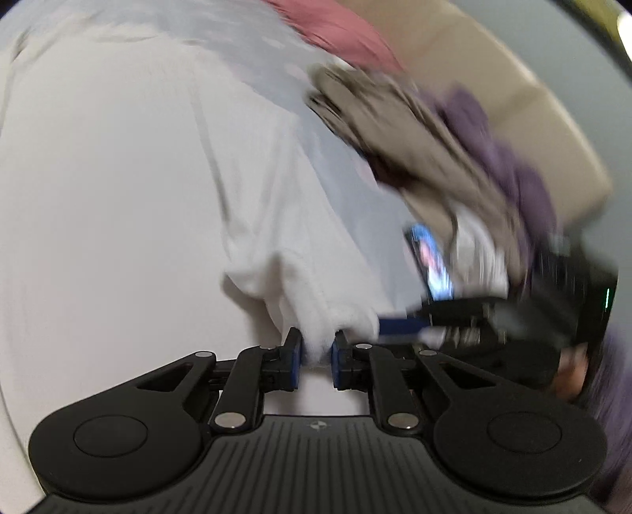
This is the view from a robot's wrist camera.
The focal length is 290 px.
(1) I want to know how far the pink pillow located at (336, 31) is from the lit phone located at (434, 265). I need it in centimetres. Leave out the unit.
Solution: 87.1
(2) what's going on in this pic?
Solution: A black two-finger gripper is at a fold of a white garment spread on a bed, with a clothes pile, a lit phone and another dark device off to the right.
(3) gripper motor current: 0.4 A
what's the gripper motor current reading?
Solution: The gripper motor current is 0.4 A.
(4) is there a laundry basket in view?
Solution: No, there's no laundry basket in view.
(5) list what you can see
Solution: A bed with a grey sheet and a pale headboard, a white garment, a pile of brown and purple clothes, a pinkish-red pillow, a lit phone, the black gripper at the bottom and another dark device at the right.
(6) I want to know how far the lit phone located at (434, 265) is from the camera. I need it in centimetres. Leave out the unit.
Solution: 43.6
